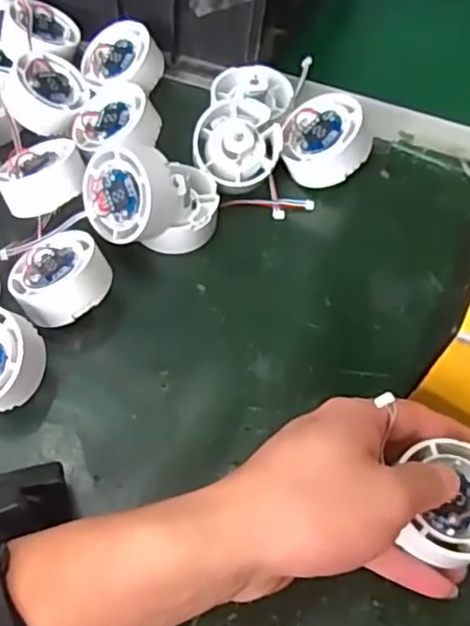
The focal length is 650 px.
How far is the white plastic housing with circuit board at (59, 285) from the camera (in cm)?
37.1
